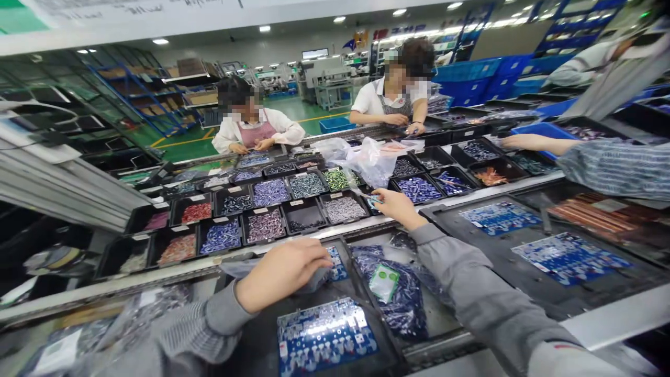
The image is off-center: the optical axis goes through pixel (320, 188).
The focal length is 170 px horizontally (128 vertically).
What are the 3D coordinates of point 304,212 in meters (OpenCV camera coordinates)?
(-0.055, 0.106, 0.563)

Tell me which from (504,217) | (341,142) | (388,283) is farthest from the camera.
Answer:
(341,142)

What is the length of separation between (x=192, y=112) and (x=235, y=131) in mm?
5674

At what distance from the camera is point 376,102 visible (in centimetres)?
105.8

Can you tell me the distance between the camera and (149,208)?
1.884 feet

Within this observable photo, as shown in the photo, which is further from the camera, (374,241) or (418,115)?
(418,115)

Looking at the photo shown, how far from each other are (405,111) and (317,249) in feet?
4.23

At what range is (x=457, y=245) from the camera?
28.8cm

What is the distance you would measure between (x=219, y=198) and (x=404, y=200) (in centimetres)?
56.4

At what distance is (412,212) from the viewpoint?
375 millimetres

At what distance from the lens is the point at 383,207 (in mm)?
404

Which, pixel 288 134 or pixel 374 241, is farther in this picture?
pixel 288 134

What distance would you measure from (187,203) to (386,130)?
124.6 centimetres

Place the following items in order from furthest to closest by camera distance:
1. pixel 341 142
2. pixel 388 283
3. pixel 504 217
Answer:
1. pixel 341 142
2. pixel 504 217
3. pixel 388 283

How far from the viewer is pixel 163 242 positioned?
0.49m

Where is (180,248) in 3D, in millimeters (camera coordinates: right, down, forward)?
(-407, 229, 479)

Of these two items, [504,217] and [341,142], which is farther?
[341,142]

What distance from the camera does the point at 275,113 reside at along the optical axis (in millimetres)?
1062

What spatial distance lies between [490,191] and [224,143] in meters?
1.32

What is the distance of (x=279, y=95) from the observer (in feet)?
25.10

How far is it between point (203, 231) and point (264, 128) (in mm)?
875

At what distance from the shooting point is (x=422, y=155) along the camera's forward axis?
72.9 cm

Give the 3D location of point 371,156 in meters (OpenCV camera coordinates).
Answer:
(0.144, -0.119, 0.469)
